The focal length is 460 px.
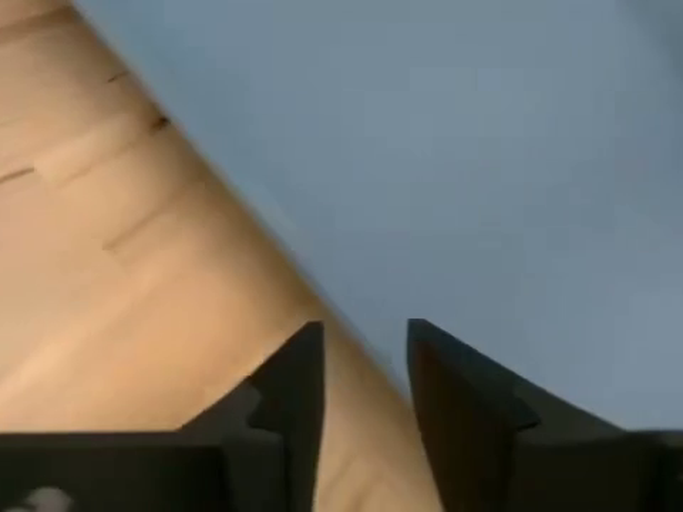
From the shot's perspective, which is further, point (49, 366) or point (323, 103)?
point (323, 103)

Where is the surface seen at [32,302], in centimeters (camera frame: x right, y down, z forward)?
(-7.6, 1.1, 10.9)

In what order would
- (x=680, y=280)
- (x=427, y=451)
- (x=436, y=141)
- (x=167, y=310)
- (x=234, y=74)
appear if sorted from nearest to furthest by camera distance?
1. (x=427, y=451)
2. (x=167, y=310)
3. (x=234, y=74)
4. (x=436, y=141)
5. (x=680, y=280)

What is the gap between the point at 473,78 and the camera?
0.208 meters

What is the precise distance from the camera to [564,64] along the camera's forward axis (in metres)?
0.238

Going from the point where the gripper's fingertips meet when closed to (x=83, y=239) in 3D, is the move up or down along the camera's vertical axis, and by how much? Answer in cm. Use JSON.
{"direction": "up", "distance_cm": 2.5}

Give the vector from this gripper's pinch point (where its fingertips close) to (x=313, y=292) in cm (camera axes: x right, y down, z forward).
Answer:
(-1.5, -0.9, 3.5)

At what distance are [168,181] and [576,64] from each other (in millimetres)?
217

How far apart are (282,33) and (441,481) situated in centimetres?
15.6

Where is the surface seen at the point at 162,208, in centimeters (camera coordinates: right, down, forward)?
(-5.1, -1.4, 13.0)

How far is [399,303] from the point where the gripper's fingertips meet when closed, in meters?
0.048

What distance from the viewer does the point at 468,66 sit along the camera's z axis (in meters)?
0.209

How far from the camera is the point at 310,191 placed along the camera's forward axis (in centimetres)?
15.7

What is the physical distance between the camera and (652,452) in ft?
0.124

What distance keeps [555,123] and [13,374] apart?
0.761 feet

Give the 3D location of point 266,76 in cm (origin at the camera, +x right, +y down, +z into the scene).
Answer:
(-2.7, -6.4, 16.3)

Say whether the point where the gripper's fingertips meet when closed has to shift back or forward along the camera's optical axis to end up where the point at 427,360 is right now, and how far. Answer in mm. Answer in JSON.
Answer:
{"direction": "back", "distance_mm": 21}

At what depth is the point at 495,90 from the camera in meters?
0.211

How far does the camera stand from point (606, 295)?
19.9cm

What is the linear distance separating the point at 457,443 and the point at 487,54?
0.633 feet

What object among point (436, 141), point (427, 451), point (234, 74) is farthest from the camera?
point (436, 141)

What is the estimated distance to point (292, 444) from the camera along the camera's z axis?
0.060 m

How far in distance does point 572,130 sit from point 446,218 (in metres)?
0.097

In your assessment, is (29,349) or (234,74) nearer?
(29,349)

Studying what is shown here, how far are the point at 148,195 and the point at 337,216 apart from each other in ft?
0.199

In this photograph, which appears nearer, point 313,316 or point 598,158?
point 313,316

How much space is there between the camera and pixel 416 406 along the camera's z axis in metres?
0.097
